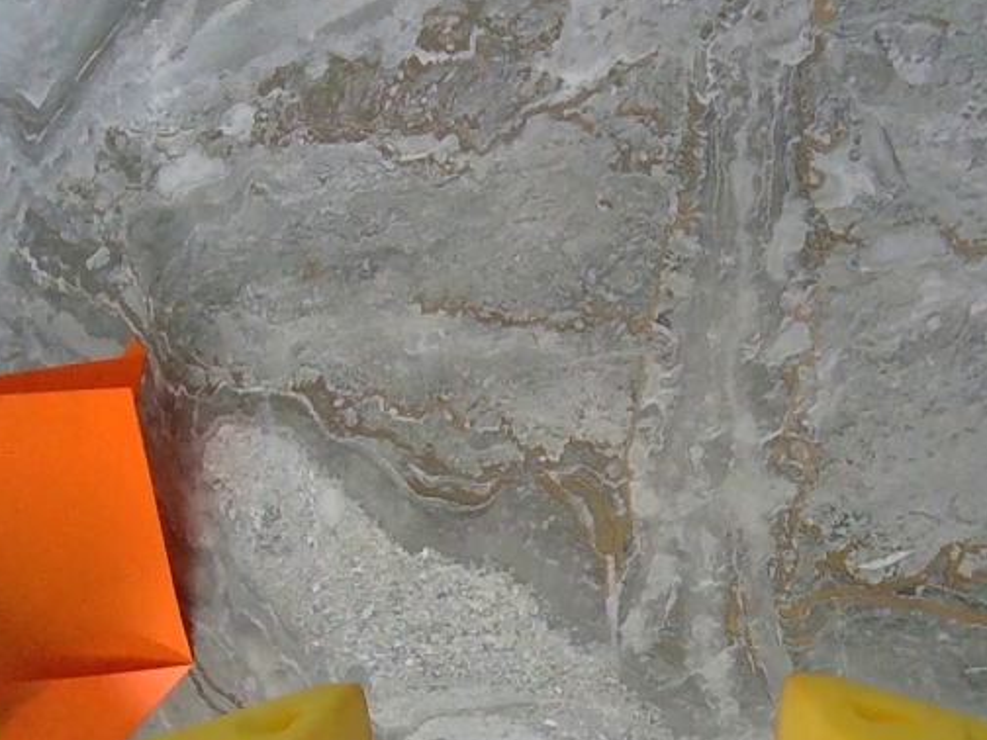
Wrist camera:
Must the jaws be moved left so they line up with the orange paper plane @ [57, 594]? yes
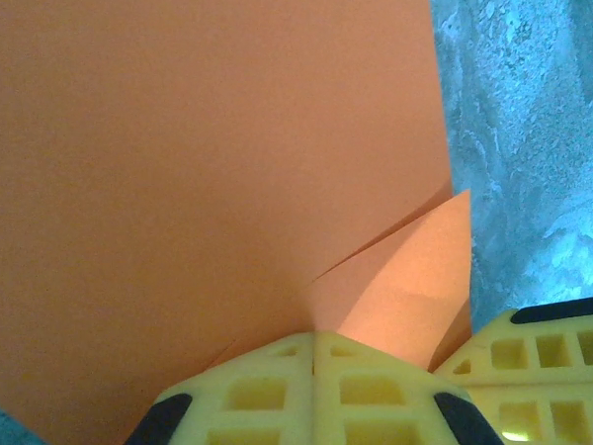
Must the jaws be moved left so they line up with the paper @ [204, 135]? yes
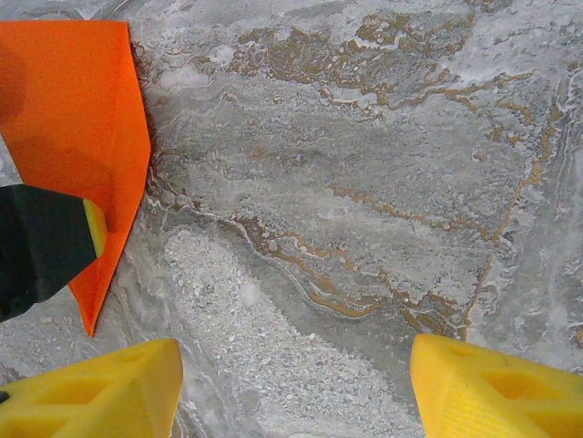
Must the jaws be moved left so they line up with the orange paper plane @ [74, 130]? yes
